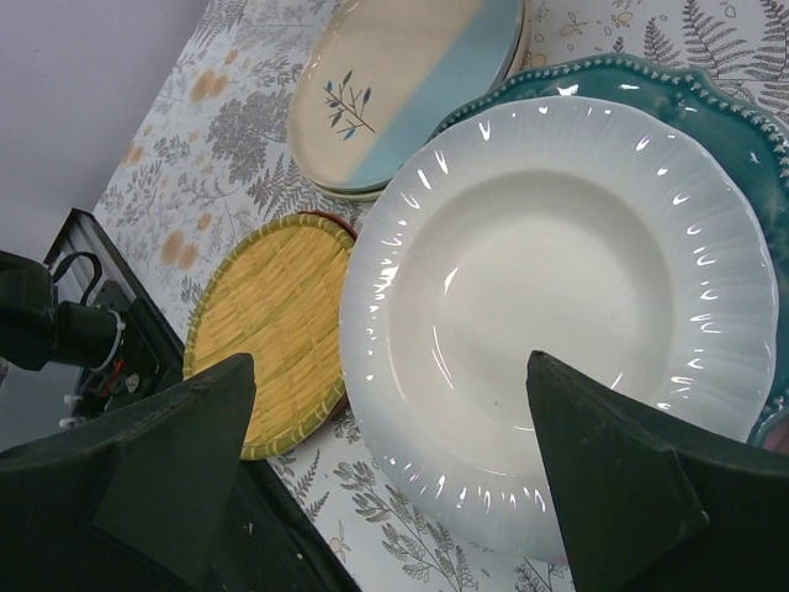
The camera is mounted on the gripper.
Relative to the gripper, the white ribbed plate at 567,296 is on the right.
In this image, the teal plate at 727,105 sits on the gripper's right.
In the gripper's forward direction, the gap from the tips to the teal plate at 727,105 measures 0.090 metres.
